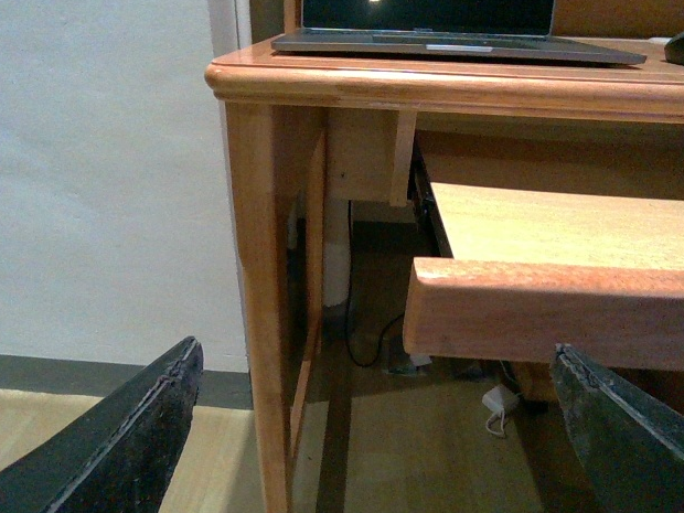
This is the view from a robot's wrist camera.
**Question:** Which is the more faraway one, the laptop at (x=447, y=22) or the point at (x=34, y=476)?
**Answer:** laptop at (x=447, y=22)

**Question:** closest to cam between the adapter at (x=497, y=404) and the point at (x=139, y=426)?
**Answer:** point at (x=139, y=426)

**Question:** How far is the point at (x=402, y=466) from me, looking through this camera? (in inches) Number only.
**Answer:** 33.4

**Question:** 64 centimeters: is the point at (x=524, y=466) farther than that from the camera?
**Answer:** yes

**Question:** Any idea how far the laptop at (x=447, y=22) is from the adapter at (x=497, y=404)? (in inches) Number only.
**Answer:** 30.9

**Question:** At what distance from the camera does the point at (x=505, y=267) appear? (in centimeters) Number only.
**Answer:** 19.3

